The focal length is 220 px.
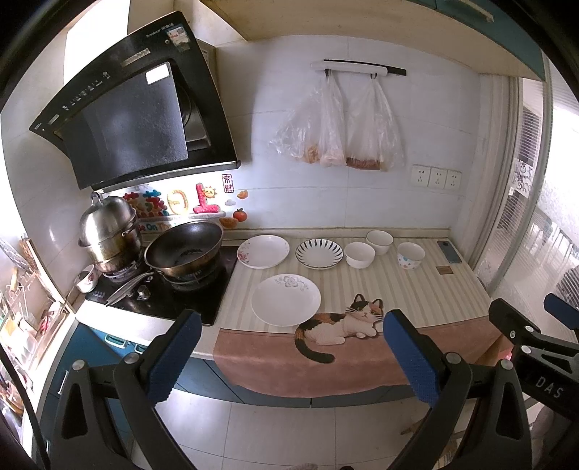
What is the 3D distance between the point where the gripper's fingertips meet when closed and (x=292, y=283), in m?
0.61

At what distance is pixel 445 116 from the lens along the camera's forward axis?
1.992 ft

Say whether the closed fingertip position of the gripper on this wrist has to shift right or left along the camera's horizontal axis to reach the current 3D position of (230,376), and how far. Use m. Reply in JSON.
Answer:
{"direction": "left", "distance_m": 0.190}

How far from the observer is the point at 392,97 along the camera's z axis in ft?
1.98

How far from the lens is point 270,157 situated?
77.8cm

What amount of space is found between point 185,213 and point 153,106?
55.3cm

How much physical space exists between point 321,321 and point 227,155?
2.014 ft

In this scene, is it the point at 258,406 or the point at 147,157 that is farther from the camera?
the point at 258,406

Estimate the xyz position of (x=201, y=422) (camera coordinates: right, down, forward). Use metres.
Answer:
(-0.524, 1.024, 0.895)

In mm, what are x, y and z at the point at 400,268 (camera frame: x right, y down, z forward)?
(416, 88, 784)

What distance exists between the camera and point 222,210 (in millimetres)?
920

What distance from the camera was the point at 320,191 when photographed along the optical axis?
2.799ft

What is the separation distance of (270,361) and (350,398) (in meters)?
0.60

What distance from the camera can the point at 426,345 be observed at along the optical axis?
0.08 metres

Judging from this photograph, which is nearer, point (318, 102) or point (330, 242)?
point (318, 102)

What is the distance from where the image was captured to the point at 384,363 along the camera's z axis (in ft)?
1.68

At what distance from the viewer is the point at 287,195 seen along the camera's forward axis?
0.87 m

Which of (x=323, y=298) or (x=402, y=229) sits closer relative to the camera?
(x=323, y=298)

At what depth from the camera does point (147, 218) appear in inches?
37.46

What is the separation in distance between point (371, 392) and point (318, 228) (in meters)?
0.77

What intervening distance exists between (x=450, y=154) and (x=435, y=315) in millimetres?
647

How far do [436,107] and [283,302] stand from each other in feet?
3.03

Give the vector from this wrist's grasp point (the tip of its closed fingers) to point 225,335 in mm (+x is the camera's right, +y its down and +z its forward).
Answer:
(-191, 225, 451)

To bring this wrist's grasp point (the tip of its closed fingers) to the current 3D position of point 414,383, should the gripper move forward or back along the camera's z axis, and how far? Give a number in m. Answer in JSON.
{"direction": "back", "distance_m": 0.056}

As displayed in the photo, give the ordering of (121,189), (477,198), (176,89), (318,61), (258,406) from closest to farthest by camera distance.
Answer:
(176,89) < (318,61) < (477,198) < (121,189) < (258,406)

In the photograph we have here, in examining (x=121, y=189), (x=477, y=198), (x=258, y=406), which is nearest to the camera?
(x=477, y=198)

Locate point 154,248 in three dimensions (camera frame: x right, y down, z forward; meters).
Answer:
(-0.522, 0.011, 0.725)
